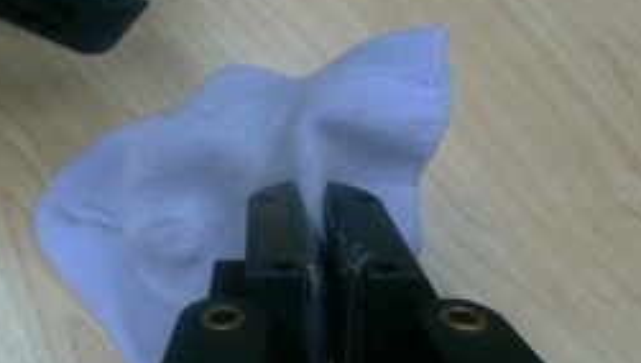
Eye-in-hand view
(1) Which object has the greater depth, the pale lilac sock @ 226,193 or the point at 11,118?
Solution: Farther: the point at 11,118
